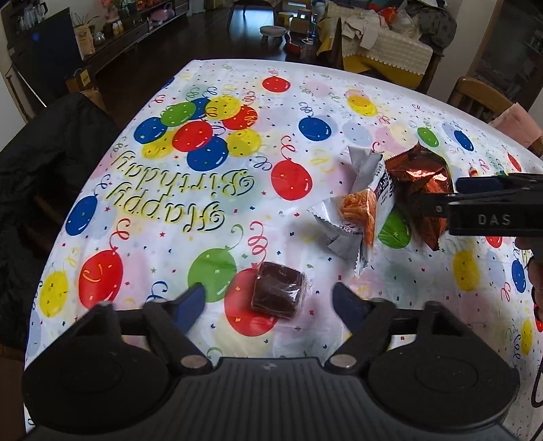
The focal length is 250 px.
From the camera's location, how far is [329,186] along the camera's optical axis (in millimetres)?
235

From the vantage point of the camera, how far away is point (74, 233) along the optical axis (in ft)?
0.62

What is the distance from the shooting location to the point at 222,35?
225.1 cm

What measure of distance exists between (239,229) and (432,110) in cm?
40.5

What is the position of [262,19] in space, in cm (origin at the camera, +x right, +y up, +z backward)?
(-8.3, 285.2, -265.5)

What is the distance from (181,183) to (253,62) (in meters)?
0.28

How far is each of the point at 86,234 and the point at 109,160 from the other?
0.304 feet

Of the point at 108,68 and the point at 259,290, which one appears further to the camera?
the point at 108,68

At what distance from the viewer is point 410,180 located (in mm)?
191

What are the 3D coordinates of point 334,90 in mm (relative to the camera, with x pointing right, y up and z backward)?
(99, 203, -334)

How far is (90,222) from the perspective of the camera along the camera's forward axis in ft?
0.64

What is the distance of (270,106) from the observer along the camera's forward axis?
0.29 m

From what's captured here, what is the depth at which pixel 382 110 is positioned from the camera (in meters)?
0.32

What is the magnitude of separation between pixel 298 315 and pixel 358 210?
85mm

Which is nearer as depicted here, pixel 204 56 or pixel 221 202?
pixel 221 202

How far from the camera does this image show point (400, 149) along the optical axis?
0.908ft

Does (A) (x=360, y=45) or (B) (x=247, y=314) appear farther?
(A) (x=360, y=45)

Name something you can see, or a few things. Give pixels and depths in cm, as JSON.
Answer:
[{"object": "brown wrapped cake", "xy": [278, 290], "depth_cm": 15.9}]
